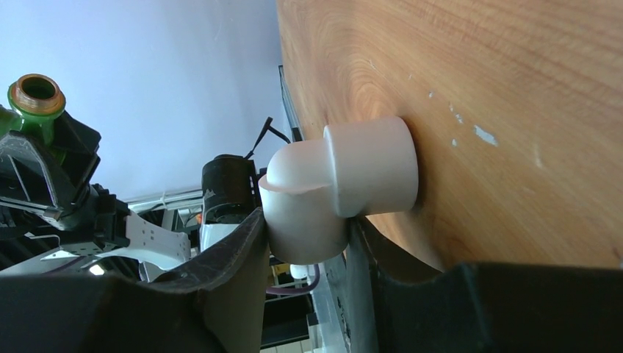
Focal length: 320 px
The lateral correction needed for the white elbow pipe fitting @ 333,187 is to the right.
